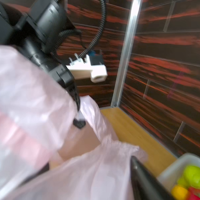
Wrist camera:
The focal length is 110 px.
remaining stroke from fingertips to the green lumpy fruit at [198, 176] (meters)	0.119
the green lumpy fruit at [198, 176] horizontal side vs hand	right
